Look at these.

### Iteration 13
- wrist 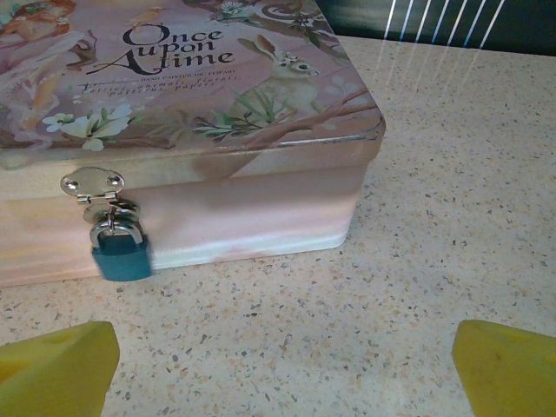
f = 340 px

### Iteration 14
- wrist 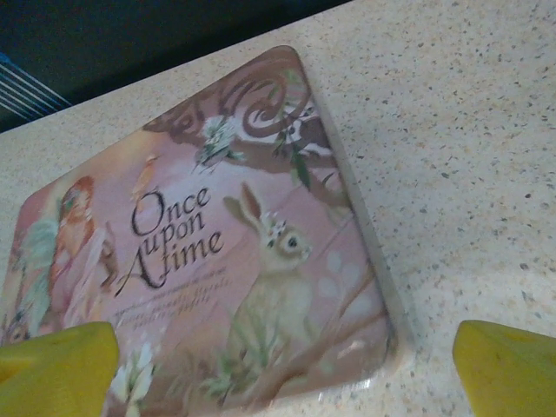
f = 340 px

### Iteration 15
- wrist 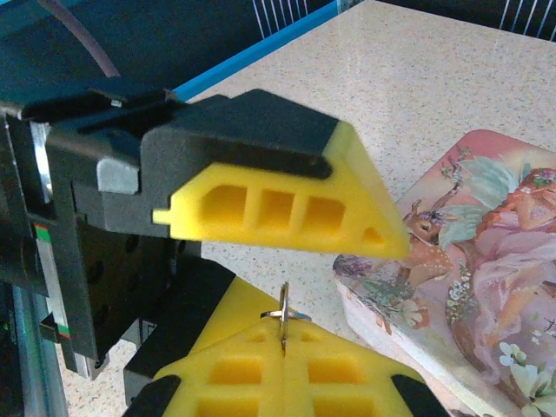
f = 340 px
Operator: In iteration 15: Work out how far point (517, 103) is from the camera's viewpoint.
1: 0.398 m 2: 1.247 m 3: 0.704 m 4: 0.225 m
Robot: 1
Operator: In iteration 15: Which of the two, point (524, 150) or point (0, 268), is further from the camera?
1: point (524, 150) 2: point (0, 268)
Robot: 1
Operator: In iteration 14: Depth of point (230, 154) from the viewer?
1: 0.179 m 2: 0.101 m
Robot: 1
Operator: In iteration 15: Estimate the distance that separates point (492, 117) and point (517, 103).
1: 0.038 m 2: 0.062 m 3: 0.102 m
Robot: 1
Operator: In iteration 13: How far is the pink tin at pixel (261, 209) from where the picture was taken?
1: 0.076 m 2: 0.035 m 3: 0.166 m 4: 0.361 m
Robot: 3
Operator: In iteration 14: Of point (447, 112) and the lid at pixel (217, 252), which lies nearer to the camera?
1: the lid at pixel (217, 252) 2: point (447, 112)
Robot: 1
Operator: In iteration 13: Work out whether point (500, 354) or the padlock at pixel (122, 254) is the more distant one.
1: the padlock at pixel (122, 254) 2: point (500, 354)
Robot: 1
